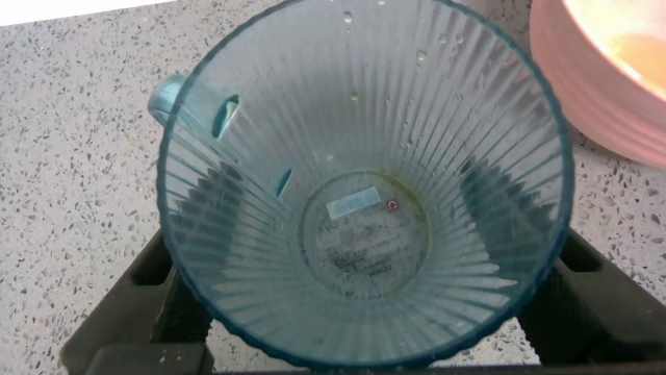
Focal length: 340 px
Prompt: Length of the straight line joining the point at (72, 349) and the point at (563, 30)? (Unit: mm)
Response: 168 millimetres

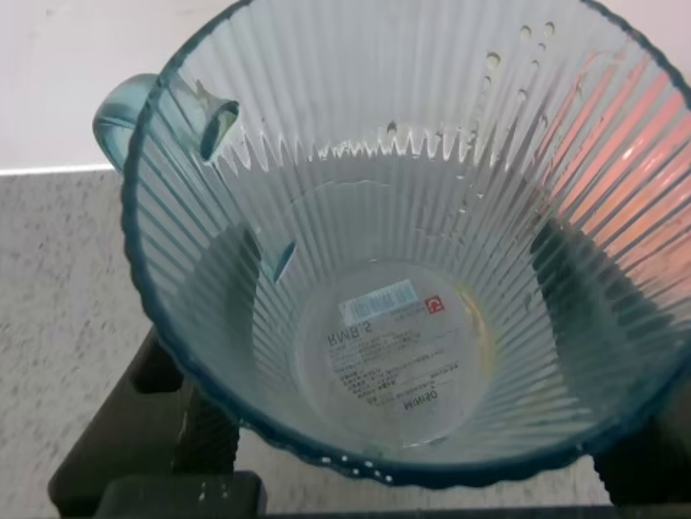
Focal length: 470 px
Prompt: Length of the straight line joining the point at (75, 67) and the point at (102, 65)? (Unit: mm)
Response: 19 millimetres

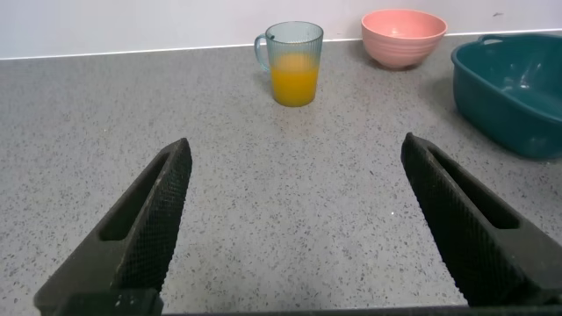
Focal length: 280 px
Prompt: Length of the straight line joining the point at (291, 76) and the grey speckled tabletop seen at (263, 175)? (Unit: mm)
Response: 160 millimetres

